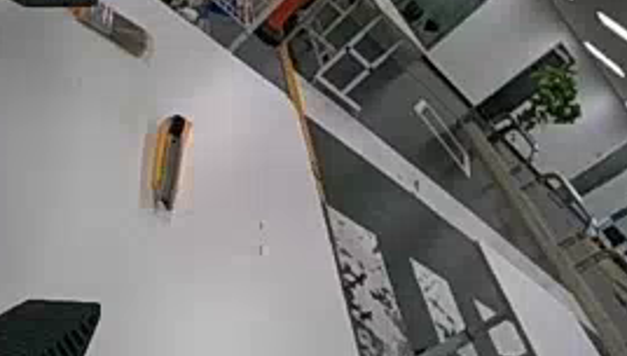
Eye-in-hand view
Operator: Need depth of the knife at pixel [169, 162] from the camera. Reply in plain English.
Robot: Somewhere near 0.52 m.
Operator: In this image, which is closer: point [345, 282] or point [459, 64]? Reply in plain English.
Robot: That would be point [345, 282].
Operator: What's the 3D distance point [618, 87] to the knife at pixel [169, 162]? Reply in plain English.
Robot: Roughly 7.89 m in a straight line.
